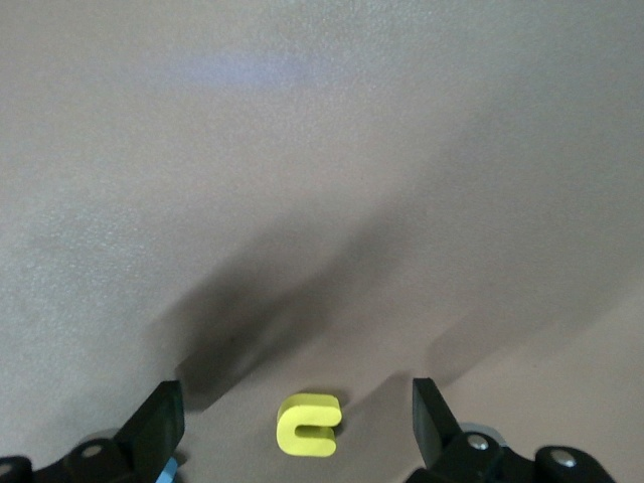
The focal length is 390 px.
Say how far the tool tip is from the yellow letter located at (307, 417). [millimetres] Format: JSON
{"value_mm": 17}
